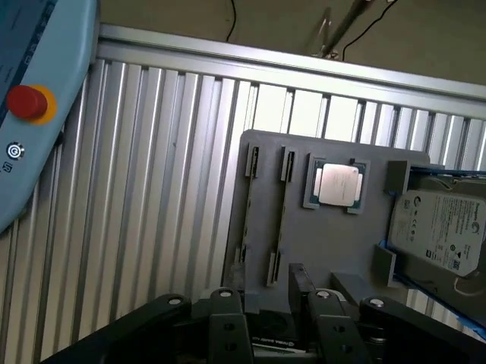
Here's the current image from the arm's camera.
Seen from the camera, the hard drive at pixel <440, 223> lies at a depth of 24.5cm.
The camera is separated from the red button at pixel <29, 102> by 26.1cm.
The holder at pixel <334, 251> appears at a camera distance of 32.8cm.
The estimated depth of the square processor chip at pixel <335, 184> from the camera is 31.0cm.
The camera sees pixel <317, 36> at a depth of 115.8cm.
